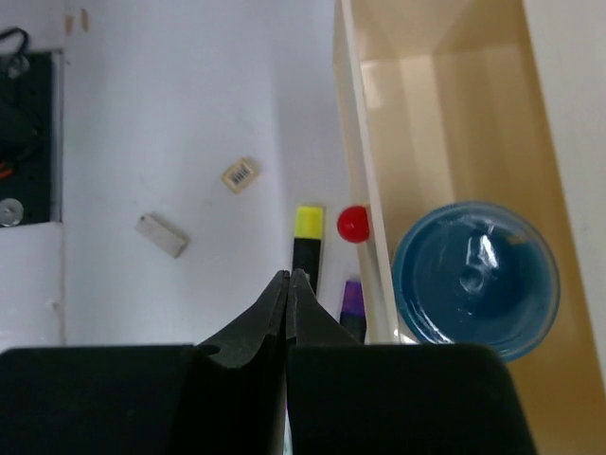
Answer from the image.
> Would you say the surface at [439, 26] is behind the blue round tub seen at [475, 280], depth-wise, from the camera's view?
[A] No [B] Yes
[B] Yes
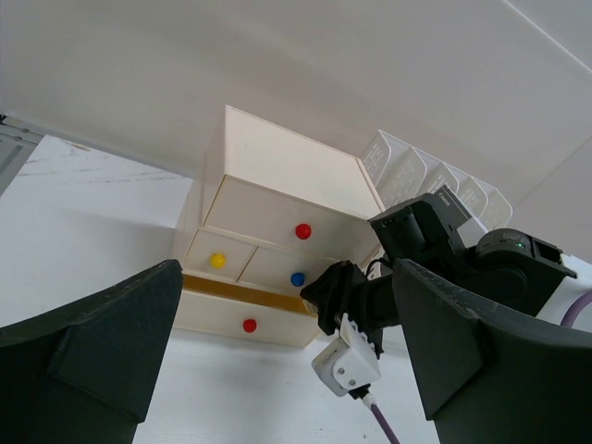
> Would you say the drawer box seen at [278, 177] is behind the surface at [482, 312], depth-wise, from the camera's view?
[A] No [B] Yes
[B] Yes
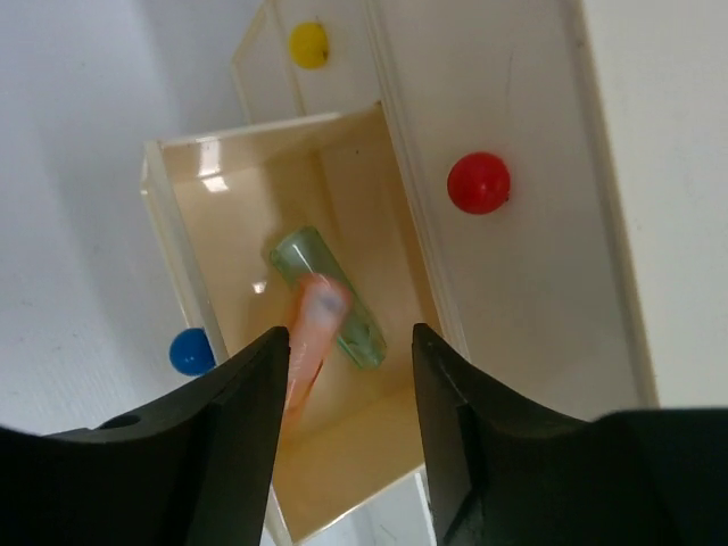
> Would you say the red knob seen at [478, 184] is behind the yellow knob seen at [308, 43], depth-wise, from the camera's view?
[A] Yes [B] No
[B] No
